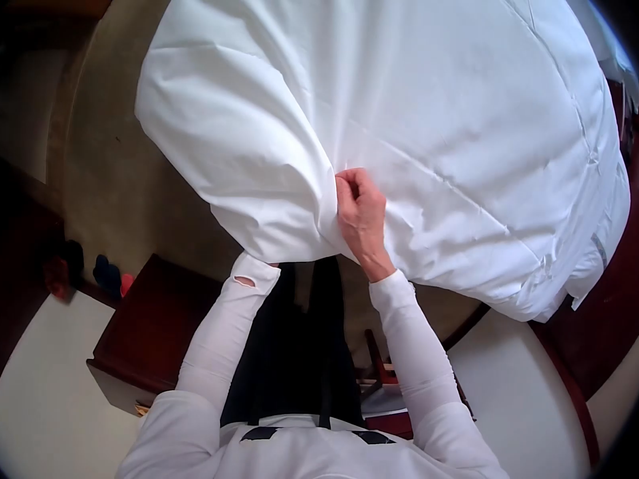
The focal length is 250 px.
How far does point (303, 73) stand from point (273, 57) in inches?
1.71

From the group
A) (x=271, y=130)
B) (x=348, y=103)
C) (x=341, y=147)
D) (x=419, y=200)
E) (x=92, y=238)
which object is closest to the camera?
(x=271, y=130)

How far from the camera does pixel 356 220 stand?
0.301 meters

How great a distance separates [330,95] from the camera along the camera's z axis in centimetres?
27.7

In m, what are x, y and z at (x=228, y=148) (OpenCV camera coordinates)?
(-0.103, -0.106, 0.257)

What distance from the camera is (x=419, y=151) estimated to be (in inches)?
13.32

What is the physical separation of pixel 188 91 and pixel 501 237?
2.166 feet

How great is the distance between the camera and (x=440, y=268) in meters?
0.472

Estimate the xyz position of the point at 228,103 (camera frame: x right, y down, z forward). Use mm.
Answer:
(-102, -158, 240)

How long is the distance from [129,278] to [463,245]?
1421mm

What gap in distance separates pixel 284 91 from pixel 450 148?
27.0 cm

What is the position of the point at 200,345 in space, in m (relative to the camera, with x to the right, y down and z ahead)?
(-0.156, 0.142, 0.278)

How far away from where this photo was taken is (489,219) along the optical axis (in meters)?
0.431

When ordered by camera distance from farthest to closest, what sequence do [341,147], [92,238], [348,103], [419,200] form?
[92,238] → [419,200] → [341,147] → [348,103]

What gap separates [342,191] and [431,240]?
219mm

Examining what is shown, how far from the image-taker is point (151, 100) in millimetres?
254

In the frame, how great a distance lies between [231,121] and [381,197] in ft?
0.675

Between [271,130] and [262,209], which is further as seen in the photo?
[262,209]

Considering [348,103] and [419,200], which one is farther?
[419,200]

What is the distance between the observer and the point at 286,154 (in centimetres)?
25.9

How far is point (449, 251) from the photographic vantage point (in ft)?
1.478

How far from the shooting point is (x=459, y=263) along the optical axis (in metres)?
0.475
